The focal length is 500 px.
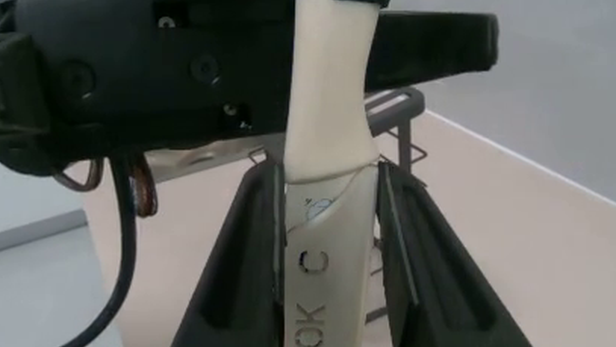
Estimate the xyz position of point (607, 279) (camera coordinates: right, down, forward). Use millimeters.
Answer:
(301, 107, 504)

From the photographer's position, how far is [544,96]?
64.3cm

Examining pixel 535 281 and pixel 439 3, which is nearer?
pixel 535 281

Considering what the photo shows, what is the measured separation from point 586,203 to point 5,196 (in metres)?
1.807

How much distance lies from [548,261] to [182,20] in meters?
0.501

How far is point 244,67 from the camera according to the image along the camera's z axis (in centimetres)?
15.9

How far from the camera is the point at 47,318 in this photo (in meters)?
1.528

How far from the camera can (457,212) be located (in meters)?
0.622

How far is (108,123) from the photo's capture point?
16.1cm

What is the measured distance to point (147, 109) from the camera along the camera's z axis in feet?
0.529

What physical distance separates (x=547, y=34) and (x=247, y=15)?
566 millimetres

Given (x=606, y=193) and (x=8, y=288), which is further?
(x=8, y=288)

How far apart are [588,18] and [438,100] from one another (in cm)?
27.5

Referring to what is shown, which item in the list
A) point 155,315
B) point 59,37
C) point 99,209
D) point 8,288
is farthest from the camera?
point 8,288

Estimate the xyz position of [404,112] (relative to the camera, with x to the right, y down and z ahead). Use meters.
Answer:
(0.071, -0.045, 0.372)

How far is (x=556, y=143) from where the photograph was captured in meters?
0.647

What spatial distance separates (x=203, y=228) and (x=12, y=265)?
1533mm

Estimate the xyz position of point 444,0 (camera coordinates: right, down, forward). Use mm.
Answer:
(198, -253, 743)

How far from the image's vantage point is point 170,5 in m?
0.153

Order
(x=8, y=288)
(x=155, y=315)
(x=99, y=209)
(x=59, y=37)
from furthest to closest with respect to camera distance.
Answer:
(x=8, y=288)
(x=99, y=209)
(x=155, y=315)
(x=59, y=37)

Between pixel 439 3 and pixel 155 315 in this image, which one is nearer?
pixel 155 315

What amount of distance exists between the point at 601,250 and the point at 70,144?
0.556m

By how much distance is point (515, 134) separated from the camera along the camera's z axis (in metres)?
0.700
